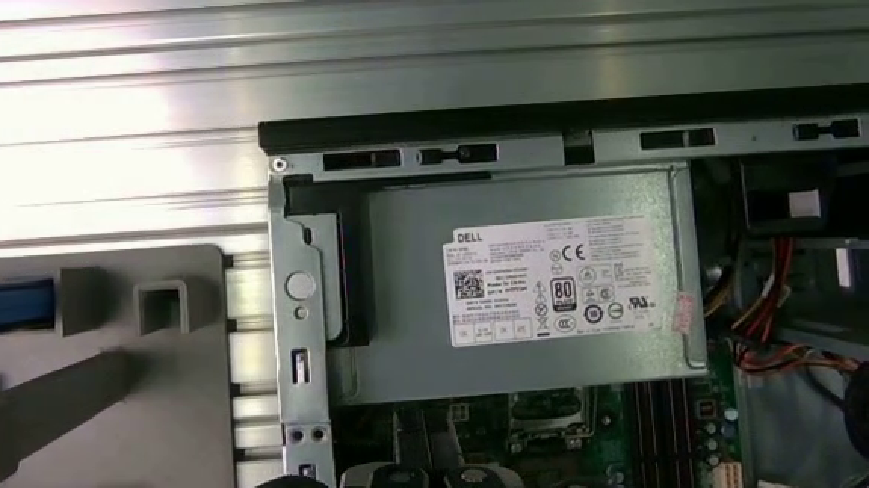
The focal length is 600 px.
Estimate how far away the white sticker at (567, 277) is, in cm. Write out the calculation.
True size ≈ 7.7 cm
Endpoints: (446, 288), (655, 270)
Size in pixels = √((655 - 446)² + (288 - 270)²) = 210 px
Distance = focal length · true size / size in pixels = 600 · 7.7 / 210 = 22.0 cm
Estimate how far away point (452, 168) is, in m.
0.208
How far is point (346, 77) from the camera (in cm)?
38.0
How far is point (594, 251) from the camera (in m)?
0.217
